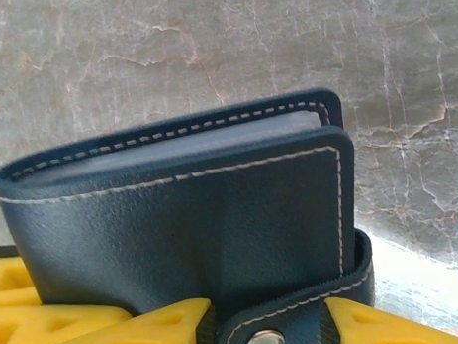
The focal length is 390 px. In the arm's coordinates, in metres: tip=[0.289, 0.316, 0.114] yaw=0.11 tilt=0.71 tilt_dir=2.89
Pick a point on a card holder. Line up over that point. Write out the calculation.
Card holder: pixel (183, 222)
Going straight down, the gripper lands at: (267, 315)
Gap right in the picture ≈ -0.009 m
Gap up in the picture ≈ 0.026 m
Picture right, in the arm's axes = (cos(yaw), sin(yaw)) = (cos(0.11), sin(0.11)) = (0.994, 0.110)
Picture up, in the arm's axes = (-sin(yaw), cos(yaw)) = (-0.110, 0.994)
Move = gap right * picture right + gap up * picture up = -0.009 * (0.994, 0.110) + 0.026 * (-0.110, 0.994) = (-0.012, 0.025) m
New position = tip + move = (0.289, 0.316) + (-0.012, 0.025) = (0.277, 0.341) m
Distance to move = sqrt((-0.012)^2 + 0.025^2) = 0.028 m
Already lined up (within 0.02 m)? 0.028 >= 0.02, so no
